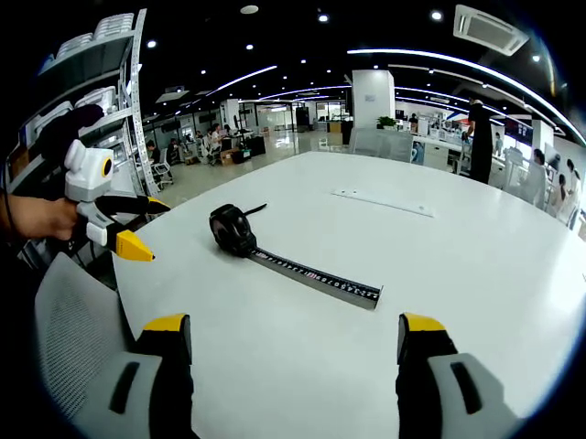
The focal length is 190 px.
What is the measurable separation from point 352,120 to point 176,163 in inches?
225.33

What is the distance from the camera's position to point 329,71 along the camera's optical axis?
4.417 m

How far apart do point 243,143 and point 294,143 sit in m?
1.418

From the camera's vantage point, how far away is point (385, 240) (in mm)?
346

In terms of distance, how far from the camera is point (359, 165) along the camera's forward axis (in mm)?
830

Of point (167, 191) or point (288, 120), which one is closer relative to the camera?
point (167, 191)

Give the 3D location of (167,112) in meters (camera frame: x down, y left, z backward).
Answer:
(-3.736, 4.257, -4.482)

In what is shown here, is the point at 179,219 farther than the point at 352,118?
No

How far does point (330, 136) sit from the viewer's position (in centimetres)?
520.1

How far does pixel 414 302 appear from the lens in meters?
0.221

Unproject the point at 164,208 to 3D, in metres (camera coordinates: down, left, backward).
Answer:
(-0.031, 0.234, -0.284)

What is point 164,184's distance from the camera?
386.2 cm

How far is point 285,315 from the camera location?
0.758 ft

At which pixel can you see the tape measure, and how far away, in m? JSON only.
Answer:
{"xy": [232, 230], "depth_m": 0.313}

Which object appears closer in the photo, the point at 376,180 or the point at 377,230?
the point at 377,230

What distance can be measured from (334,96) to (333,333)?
657.0 centimetres

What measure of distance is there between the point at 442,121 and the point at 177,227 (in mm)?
6271

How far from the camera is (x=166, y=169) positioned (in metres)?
3.646
